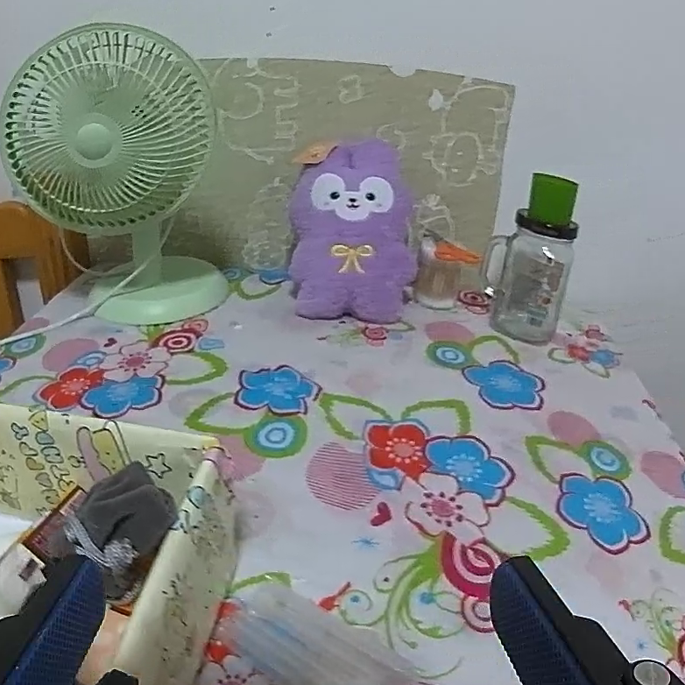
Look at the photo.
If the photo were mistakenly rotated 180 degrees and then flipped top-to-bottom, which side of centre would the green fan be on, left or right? right
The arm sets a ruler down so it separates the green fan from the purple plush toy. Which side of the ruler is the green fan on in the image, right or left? left
